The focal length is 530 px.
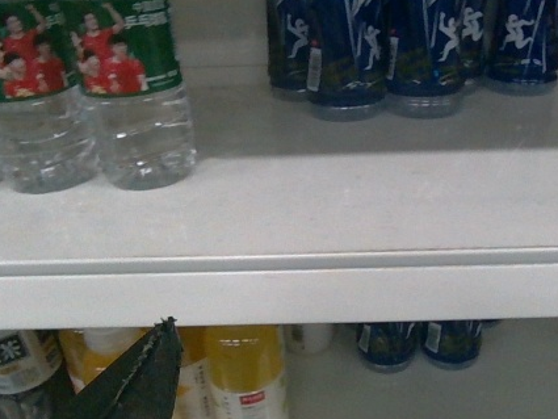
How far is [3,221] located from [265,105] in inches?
9.99

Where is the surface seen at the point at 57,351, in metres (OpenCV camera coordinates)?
(-0.198, 0.128, 0.495)

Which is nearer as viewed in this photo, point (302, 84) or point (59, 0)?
point (59, 0)

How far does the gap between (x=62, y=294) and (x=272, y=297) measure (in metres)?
0.109

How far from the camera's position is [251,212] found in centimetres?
32.2

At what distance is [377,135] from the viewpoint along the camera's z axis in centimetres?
41.9

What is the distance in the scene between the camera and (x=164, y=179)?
0.358 metres

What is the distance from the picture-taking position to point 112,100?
325mm

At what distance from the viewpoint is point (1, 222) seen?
33.5 centimetres

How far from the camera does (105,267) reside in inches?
11.33

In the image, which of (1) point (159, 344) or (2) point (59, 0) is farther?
(2) point (59, 0)

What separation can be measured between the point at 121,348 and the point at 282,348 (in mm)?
136

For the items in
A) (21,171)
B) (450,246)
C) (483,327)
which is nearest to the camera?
(450,246)

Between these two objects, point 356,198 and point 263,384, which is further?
point 263,384

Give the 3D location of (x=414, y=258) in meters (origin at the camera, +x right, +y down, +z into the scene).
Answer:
(0.070, 0.025, 0.267)

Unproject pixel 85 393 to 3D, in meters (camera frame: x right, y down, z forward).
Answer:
(-0.029, 0.028, 0.081)

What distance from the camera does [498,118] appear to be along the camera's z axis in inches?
17.21

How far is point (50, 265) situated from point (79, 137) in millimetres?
104

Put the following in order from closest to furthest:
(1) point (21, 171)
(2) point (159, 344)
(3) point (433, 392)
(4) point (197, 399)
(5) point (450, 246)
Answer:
(2) point (159, 344), (5) point (450, 246), (1) point (21, 171), (4) point (197, 399), (3) point (433, 392)

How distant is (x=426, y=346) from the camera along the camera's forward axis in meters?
0.582

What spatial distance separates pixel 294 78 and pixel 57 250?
28.1 cm

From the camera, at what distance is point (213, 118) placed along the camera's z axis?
48.8 cm

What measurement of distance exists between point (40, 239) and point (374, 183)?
0.202 metres
